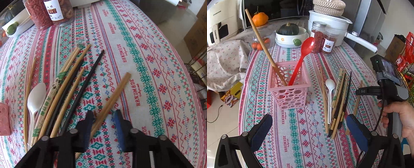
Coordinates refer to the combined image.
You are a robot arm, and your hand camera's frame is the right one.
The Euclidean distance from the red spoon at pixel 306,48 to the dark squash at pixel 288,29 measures 9.6 inches.
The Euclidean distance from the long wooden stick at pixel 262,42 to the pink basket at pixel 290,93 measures 4.4 inches.
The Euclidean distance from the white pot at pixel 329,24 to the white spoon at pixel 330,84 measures 11.2 inches.
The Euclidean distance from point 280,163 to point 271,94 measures 7.6 inches.
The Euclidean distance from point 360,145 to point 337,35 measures 14.6 inches.
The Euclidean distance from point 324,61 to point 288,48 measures 7.3 inches.
